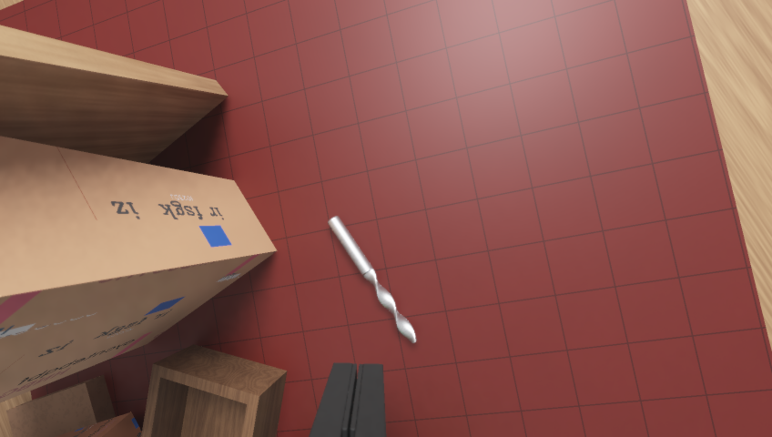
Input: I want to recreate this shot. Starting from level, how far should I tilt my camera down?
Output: Roughly 79 degrees
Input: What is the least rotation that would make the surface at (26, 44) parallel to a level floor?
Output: Roughly 90 degrees
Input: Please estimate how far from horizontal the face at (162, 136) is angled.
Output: Roughly 70 degrees
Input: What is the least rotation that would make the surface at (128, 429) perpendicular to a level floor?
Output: Roughly 0 degrees
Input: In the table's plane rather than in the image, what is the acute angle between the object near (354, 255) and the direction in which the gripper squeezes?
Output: Roughly 53 degrees
